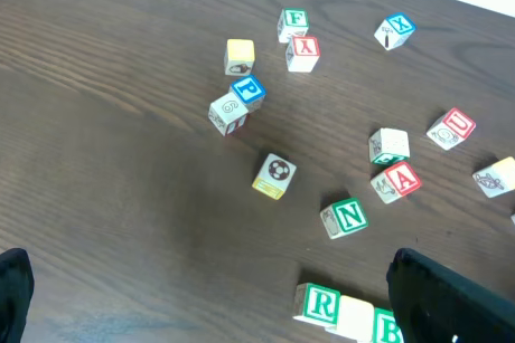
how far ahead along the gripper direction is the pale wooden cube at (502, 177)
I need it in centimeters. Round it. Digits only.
25
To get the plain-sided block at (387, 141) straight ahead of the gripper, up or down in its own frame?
down
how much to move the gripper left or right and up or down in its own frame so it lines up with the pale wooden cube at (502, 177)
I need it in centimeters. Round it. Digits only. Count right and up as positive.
[31, -13]
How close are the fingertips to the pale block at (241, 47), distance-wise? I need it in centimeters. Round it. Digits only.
36
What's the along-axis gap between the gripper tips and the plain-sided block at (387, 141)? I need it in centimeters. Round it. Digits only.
27
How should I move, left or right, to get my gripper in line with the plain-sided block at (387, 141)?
right
